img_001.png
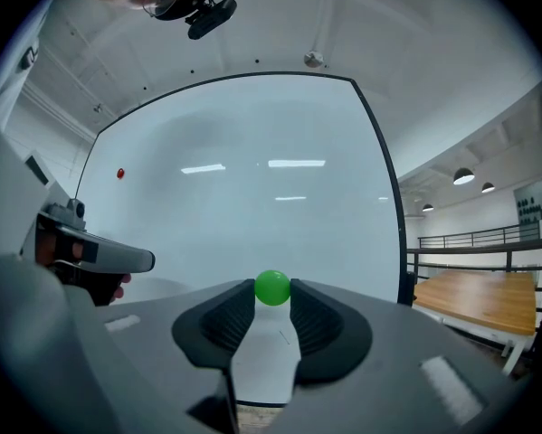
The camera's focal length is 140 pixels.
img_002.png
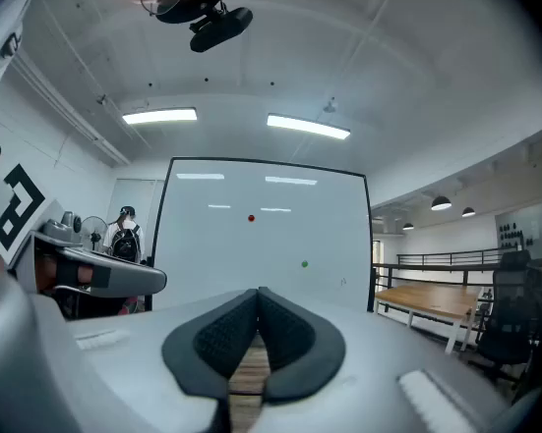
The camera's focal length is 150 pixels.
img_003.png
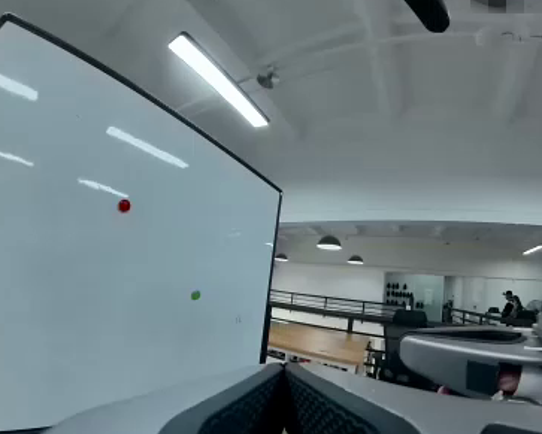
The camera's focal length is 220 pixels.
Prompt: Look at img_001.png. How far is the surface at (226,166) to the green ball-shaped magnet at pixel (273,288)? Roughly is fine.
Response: about 22 centimeters

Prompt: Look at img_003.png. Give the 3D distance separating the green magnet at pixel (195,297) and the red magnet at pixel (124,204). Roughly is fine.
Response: about 33 centimeters

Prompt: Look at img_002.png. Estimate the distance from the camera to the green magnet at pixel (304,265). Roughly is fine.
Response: about 68 centimeters

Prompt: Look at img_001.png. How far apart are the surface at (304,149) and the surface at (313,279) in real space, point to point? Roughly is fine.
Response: about 23 centimeters

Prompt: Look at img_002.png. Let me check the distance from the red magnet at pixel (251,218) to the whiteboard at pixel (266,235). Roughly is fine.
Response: about 10 centimeters

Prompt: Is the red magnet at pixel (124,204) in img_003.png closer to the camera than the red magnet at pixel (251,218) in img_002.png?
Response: yes

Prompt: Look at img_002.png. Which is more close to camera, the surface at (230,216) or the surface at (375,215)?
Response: the surface at (230,216)

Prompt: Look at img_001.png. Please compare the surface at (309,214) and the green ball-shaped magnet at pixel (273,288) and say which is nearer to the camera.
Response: the green ball-shaped magnet at pixel (273,288)

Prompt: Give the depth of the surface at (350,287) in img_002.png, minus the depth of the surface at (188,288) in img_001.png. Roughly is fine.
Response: 48 centimeters

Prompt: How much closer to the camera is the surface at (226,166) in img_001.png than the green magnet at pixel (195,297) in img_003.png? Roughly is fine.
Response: 40 centimeters

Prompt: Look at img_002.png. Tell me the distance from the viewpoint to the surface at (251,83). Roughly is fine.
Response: about 182 centimeters

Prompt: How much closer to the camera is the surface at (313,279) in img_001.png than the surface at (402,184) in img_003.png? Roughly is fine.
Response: 266 centimeters

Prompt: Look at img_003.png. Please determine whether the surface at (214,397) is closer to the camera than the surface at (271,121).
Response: yes

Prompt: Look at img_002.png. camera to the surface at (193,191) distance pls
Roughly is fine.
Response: about 67 centimeters

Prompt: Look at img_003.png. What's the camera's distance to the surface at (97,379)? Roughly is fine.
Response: about 37 centimeters

